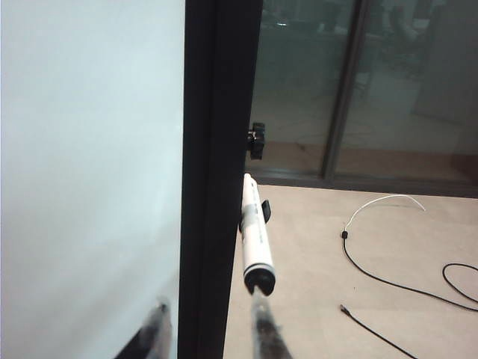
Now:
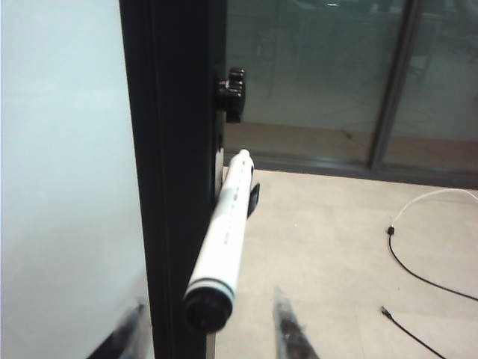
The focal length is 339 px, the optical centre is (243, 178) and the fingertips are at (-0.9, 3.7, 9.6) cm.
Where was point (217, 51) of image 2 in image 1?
[248, 112]
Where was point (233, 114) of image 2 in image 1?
[256, 153]
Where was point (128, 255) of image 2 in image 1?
[164, 261]
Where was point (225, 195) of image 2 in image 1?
[249, 210]
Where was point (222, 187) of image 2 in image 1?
[243, 204]
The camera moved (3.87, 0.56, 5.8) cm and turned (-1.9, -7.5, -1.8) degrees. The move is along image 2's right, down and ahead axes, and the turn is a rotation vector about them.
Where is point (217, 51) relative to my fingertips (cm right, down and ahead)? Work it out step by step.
In image 1: (248, 112)
Lens distortion: small
Without the rotation = (248, 112) rotated by (1.9, 7.5, 1.8) degrees = (295, 100)
Disparity in x = 295 - 217 = 78 px
Pixels from centre = 295 - 243 = 52 px
Depth = (focal length * move right - pixels from centre * move ahead) / disparity = (339 * 3.87 - 52 * 5.8) / 78 = (1311.93 - 301.6) / 78 = 1010.33 / 78 = 13.0 cm
Right of the camera = (x - centre x) * depth / focal length = (217 - 243) * 13.0 / 339 = -1.0 cm
Down from the camera = (y - centre y) * depth / focal length = (51 - 178) * 13.0 / 339 = -4.9 cm
Offset = (right, down, depth) - fingertips = (-1.0, -4.9, 13.0) - (-0.9, 3.7, 9.6) = (-0.1, -8.6, 3.4) cm
Would the fingertips close on that exact spot? no
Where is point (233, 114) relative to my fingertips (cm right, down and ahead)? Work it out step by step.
In image 1: (256, 153)
Lens distortion: small
Without the rotation = (256, 153) rotated by (1.9, 7.5, 1.8) degrees = (302, 142)
Disparity in x = 302 - 233 = 69 px
Pixels from centre = 302 - 243 = 59 px
Depth = (focal length * move right - pixels from centre * move ahead) / disparity = (339 * 3.87 - 59 * 5.8) / 69 = (1311.93 - 342.2) / 69 = 969.73 / 69 = 14.1 cm
Right of the camera = (x - centre x) * depth / focal length = (233 - 243) * 14.1 / 339 = -0.4 cm
Down from the camera = (y - centre y) * depth / focal length = (114 - 178) * 14.1 / 339 = -2.7 cm
Offset = (right, down, depth) - fingertips = (-0.4, -2.7, 14.1) - (-0.9, 3.7, 9.6) = (0.5, -6.4, 4.5) cm
Would the fingertips close on that exact spot? no
